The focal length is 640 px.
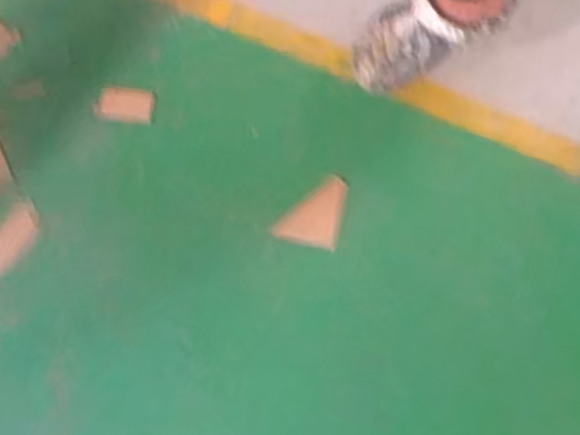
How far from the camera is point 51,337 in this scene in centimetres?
91.7

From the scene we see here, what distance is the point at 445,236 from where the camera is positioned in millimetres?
938

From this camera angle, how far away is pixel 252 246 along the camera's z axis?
3.115 feet

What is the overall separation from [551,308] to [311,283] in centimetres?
34.0

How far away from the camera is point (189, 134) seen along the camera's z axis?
3.234 ft

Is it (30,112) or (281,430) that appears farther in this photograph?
(30,112)

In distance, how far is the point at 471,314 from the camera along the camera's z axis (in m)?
0.897

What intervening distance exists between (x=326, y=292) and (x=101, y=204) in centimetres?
36.0

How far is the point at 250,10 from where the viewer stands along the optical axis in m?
1.021

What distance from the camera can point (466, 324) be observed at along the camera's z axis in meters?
0.894

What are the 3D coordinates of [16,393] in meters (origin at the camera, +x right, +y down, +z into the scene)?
(-0.372, 0.240, 0.888)

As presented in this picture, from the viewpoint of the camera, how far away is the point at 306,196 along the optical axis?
3.143ft

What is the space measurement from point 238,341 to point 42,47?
0.556 metres

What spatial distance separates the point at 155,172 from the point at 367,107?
33.8 cm

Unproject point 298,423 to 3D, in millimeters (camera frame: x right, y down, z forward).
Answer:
(12, 288, 896)

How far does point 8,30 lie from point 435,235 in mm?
737

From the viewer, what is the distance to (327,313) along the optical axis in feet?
3.056

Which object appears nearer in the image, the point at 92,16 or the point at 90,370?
the point at 90,370

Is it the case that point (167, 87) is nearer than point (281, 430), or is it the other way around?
point (281, 430)

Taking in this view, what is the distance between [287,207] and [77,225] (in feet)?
1.025

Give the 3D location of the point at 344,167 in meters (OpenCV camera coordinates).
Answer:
(0.082, -0.075, 0.965)
